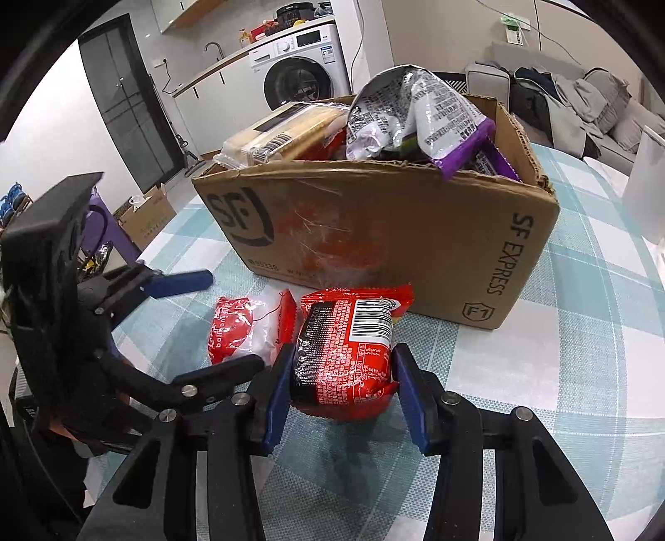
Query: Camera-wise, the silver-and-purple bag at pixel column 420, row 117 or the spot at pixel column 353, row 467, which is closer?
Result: The silver-and-purple bag at pixel column 420, row 117 is in front.
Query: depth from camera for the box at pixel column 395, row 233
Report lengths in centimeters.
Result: Roughly 11.8 centimeters.
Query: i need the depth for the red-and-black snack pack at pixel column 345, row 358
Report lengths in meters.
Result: I'd estimate 0.105 meters.
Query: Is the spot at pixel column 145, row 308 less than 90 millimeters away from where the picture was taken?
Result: No.
